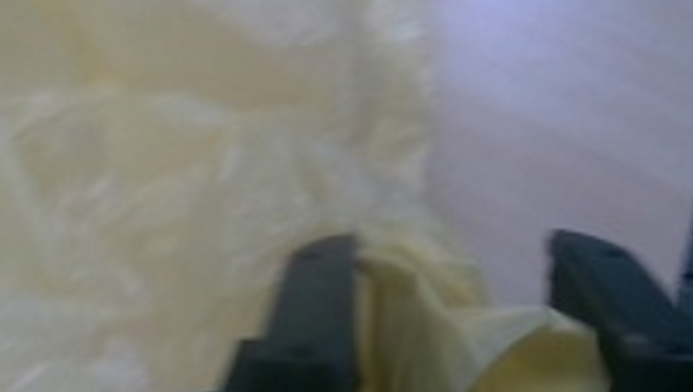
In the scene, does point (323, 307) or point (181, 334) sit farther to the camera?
point (181, 334)

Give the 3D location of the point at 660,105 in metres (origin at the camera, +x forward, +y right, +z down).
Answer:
(0.203, 0.086, -0.025)

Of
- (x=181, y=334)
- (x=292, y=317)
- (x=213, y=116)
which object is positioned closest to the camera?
(x=292, y=317)

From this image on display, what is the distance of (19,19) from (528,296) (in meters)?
0.142

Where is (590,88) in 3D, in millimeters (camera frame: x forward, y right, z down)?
(204, 67, -29)

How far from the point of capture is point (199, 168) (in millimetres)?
175

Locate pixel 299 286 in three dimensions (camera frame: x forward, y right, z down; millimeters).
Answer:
(91, -6, 11)

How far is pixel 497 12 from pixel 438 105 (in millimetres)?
41

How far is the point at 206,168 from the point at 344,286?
9.1 centimetres

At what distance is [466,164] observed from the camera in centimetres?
18.6

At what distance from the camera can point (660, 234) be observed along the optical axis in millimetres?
181

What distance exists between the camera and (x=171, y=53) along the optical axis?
0.619 feet

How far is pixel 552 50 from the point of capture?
21.0 centimetres

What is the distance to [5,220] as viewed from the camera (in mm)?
171

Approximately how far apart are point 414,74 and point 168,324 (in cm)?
8.6

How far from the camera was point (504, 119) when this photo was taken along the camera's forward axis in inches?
7.68

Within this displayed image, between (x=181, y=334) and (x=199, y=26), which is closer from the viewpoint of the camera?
(x=181, y=334)

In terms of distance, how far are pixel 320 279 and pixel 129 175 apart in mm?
95

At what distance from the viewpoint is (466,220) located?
6.96 inches

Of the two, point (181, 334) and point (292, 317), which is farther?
point (181, 334)

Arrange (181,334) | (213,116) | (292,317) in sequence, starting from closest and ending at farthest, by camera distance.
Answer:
(292,317), (181,334), (213,116)

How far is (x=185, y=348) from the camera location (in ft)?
0.517

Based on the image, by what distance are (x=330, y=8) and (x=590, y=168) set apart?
0.256ft
